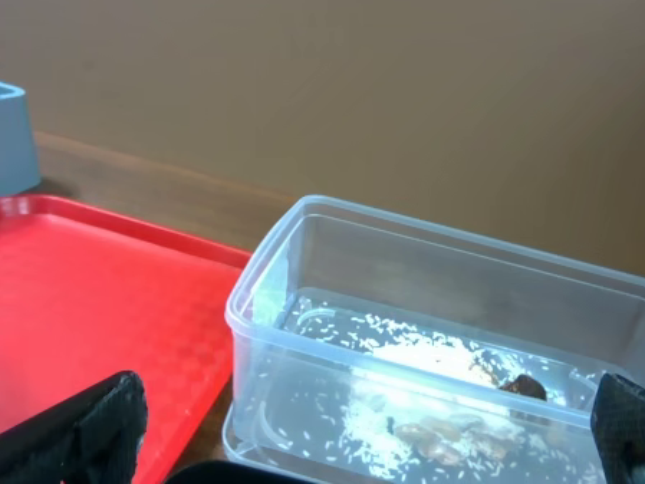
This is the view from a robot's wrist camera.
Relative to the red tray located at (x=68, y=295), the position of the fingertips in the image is lower.
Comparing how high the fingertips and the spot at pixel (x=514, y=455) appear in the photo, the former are higher.
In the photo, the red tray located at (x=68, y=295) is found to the left of the gripper.
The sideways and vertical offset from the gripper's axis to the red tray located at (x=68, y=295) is 24 cm left and 13 cm down.
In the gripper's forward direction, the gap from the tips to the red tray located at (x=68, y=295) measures 24 cm.
